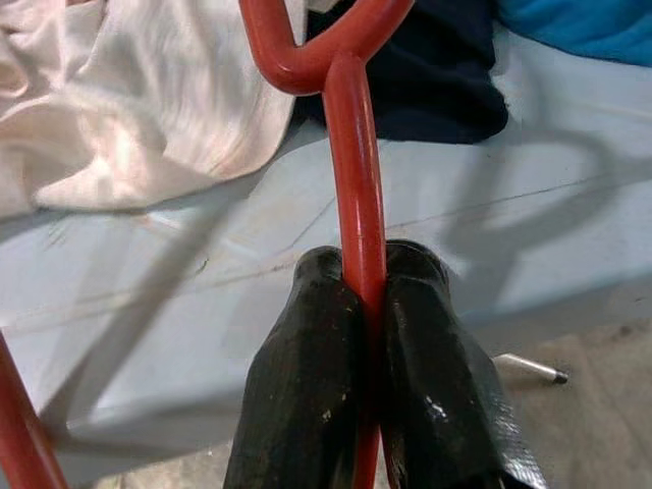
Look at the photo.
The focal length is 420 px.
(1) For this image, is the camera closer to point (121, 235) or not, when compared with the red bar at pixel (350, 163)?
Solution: no
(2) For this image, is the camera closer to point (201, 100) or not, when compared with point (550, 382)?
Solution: yes
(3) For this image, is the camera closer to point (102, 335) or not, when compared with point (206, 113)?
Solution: yes
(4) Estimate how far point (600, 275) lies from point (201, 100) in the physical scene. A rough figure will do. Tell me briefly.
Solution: roughly 0.16 m
